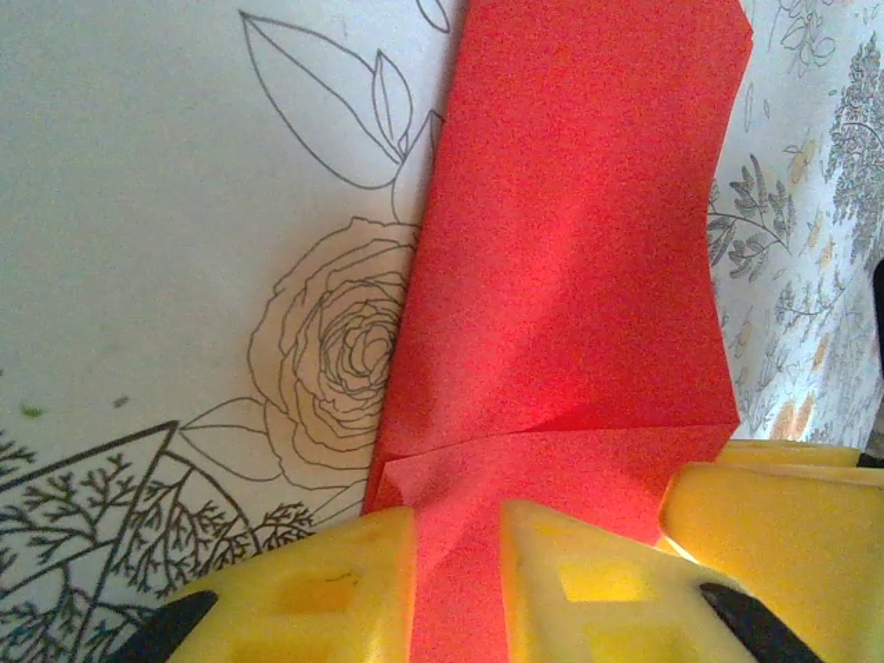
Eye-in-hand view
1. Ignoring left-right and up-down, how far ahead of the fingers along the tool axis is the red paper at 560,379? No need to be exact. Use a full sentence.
Along where the gripper points, the separation between its tips and the red paper at 560,379 is 0.03 m.
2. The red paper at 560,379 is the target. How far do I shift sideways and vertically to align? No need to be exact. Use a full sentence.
Centering the claw on the red paper at 560,379 means moving it 0.02 m right and 0.01 m up.
